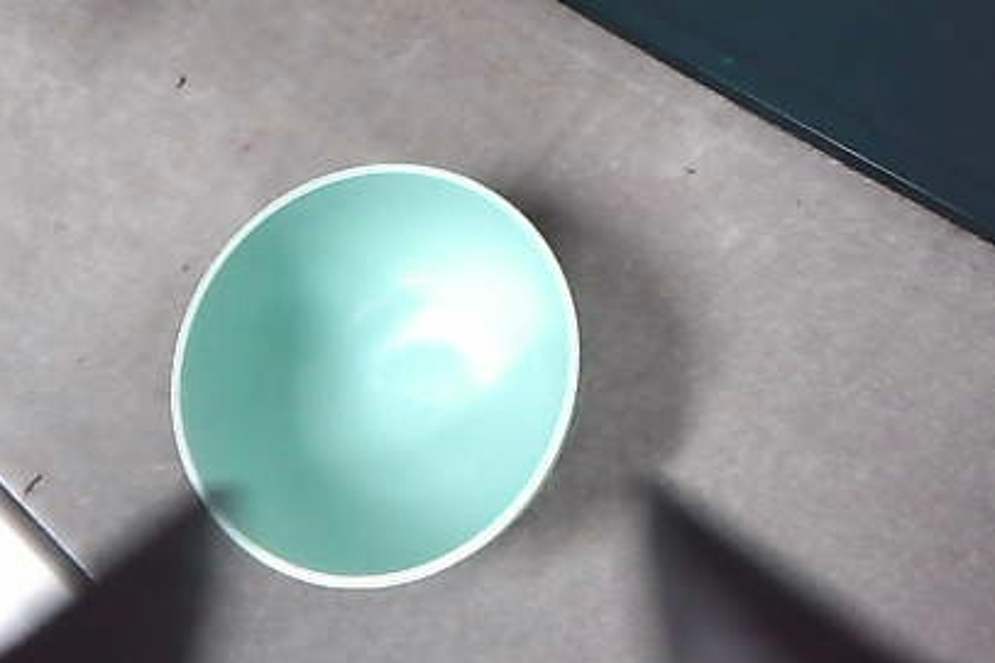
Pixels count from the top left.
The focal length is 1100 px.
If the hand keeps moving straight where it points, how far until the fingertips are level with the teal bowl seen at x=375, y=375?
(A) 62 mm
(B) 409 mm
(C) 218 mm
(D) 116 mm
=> (C)
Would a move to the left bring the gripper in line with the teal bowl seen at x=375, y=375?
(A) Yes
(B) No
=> (A)
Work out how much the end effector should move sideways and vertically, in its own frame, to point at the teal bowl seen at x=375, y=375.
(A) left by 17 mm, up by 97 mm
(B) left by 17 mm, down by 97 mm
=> (B)
